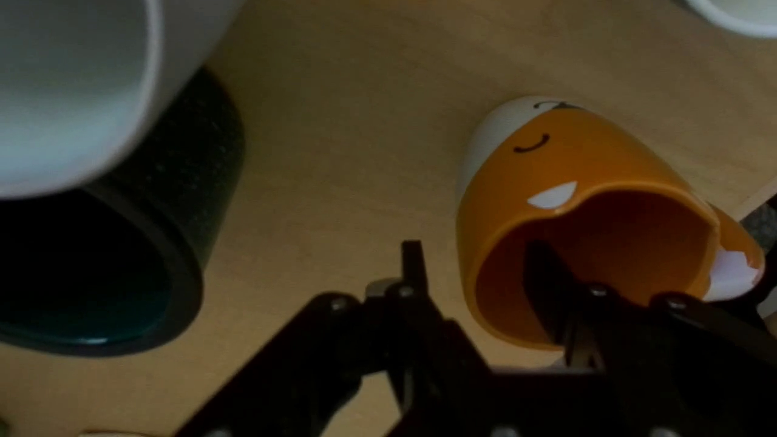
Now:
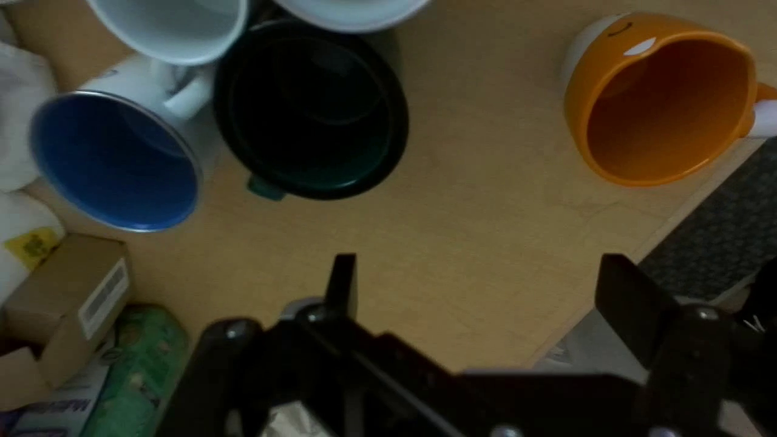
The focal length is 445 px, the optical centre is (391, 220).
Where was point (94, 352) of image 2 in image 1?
out of view
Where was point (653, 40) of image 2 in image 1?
[573, 187]
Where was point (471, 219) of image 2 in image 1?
hidden
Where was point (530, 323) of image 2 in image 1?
hidden
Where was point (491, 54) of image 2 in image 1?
[372, 131]
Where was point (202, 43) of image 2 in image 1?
out of view
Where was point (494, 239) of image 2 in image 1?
hidden
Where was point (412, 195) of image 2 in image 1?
[282, 287]
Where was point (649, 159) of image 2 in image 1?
hidden
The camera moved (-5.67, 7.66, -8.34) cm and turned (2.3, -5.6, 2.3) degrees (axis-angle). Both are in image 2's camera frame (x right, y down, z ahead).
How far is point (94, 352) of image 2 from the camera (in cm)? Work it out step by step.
Same point in image 1: out of view, so can't triangulate
Estimated depth: about 41.3 cm
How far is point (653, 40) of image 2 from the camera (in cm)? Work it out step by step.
Same point in image 1: (573, 187)
Lens distortion: small
Without the rotation = (573, 187) rotated by (-2.3, 5.6, -2.3) degrees = (624, 195)
Parallax in y = 195 - 40 = 155 px
Pixels from centre = 195 - 220 = -25 px
Depth = (focal length * move down - pixels from centre * move ahead) / parallax = (445 * 7.66 - (-25) * (-8.34)) / 155 = (3408.7 - 208.5) / 155 = 3200.2 / 155 = 20.6 cm
